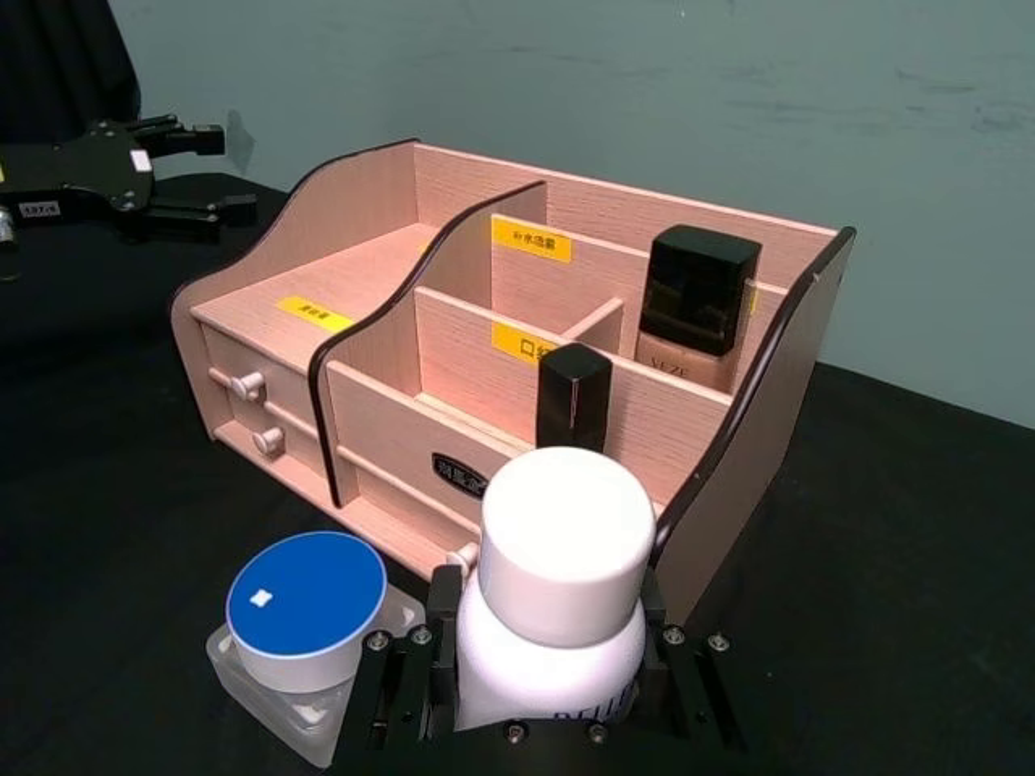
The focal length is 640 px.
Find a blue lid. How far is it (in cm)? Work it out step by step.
Position in the image: (308, 594)
Opposite edges: (226, 613), (385, 574)
Size in the image = √((385 − 226)² + (613 − 574)²) = 164 px
Real size ≈ 5.3 cm
Distance from the camera = focal length × real size / size in the image = 640 × 5.3 / 164 = 20.7 cm
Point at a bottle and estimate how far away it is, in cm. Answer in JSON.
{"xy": [552, 629], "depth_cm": 12.0}
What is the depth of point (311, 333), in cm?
31.3
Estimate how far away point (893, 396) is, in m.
0.415
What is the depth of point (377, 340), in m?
0.297
